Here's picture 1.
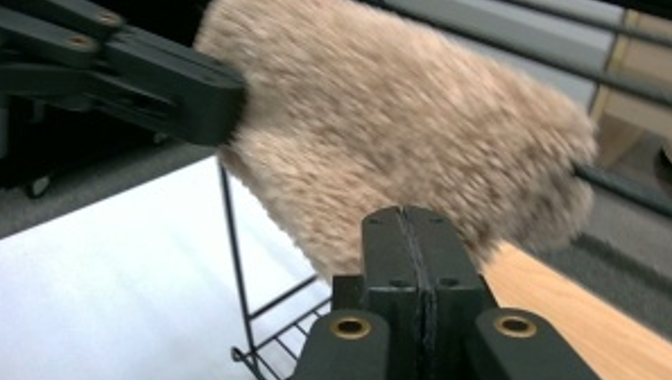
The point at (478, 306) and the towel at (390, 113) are 8.0cm apart.
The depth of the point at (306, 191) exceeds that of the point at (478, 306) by 7.2cm.
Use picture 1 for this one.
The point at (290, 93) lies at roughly 15.9cm from the camera.
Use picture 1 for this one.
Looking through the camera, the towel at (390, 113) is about 14.6cm away.
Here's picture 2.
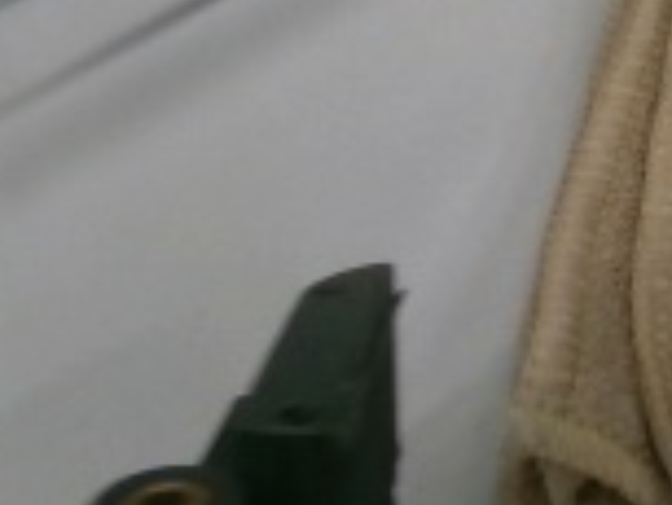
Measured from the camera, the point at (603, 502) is 11.6cm away.
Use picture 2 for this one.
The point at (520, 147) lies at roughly 15.3cm from the camera.
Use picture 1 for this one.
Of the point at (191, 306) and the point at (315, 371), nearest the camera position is the point at (315, 371).
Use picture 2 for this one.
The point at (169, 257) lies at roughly 14.6cm from the camera.
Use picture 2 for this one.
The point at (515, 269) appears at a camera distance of 14.2cm.
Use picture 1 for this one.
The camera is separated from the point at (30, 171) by 148.8cm.
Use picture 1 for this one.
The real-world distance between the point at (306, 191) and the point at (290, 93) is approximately 3.3cm.
